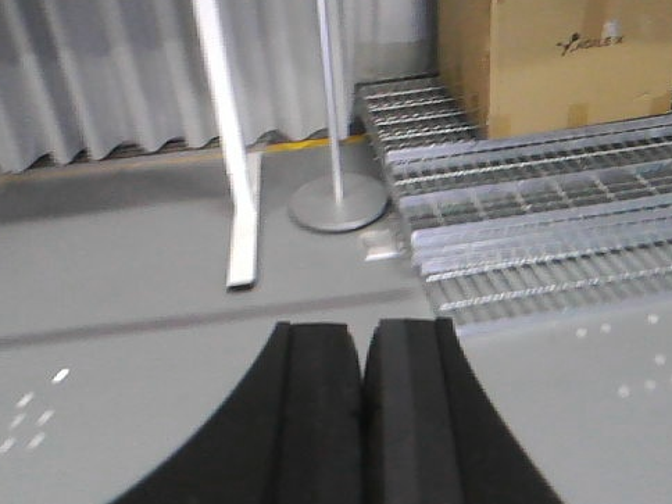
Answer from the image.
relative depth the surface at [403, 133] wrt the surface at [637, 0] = 1 foot
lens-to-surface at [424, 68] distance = 7 feet
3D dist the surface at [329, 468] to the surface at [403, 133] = 6 feet
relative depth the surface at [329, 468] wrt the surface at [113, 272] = -5 feet
